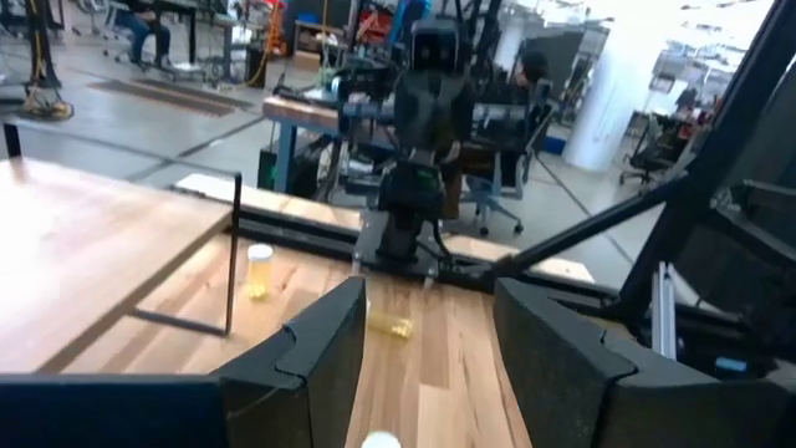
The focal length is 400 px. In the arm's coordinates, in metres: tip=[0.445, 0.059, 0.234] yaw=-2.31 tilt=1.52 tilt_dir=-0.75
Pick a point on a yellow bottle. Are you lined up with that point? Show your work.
Yellow bottle: pixel (261, 250)
Going straight down, the gripper lands: below the image
Offset right in the image ≈ -0.138 m
Offset up in the image ≈ 0.323 m
Image right, in the arm's axes = (cos(yaw), sin(yaw)) = (cos(-2.31), sin(-2.31)) = (-0.674, -0.739)
Image up, in the arm's axes = (-sin(yaw), cos(yaw)) = (0.739, -0.674)
Move = offset right × image right + offset up × image up = -0.138 × (-0.674, -0.739) + 0.323 × (0.739, -0.674) = (0.332, -0.116) m
New position = tip + move = (0.445, 0.059) + (0.332, -0.116) = (0.777, -0.057) m
Distance to move = √(0.332² + (-0.116)²) = 0.352 m
Lined up (within 0.02 m)? 0.352 ≥ 0.02, so no
